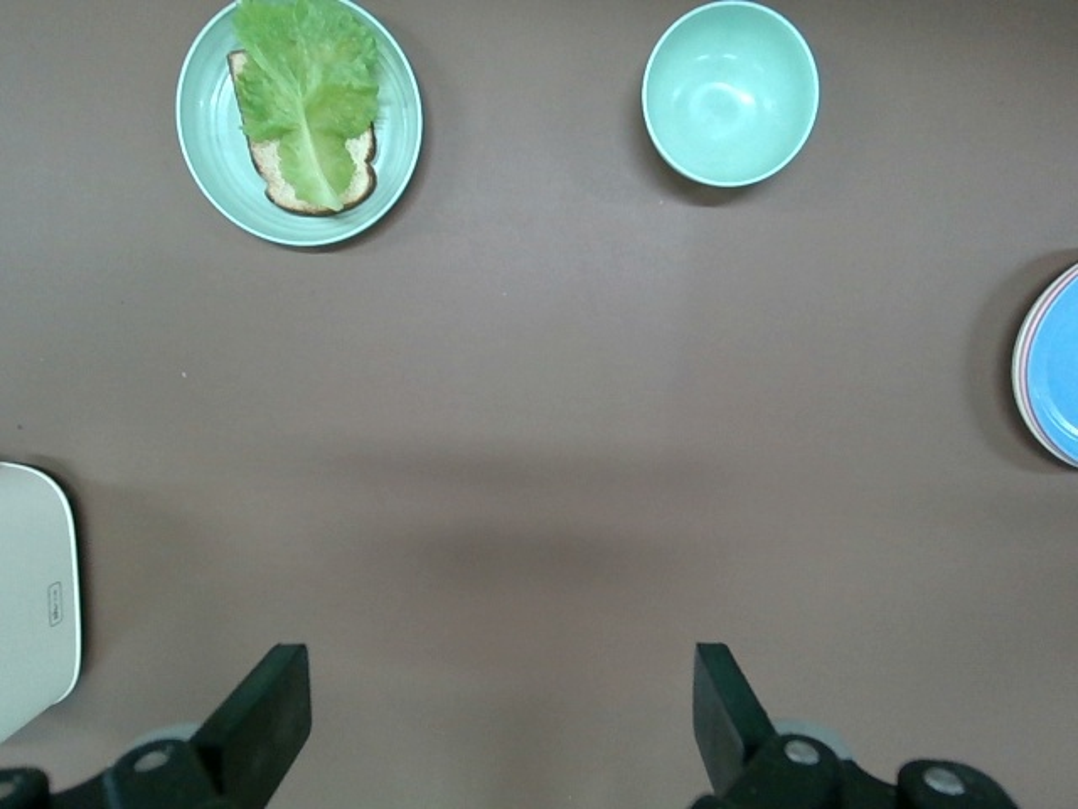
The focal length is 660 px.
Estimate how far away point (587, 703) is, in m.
0.62
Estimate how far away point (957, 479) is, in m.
0.59
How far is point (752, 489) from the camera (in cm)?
58.9
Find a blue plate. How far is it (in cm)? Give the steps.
Location: (1053, 329)
Endpoints: (1051, 289), (1051, 447)
Span in pixels = 447 − 289 = 158 px
Actual span ≈ 13.5 cm
Depth = focal length × actual span / span in pixels = 660 × 13.5 / 158 = 56.4 cm
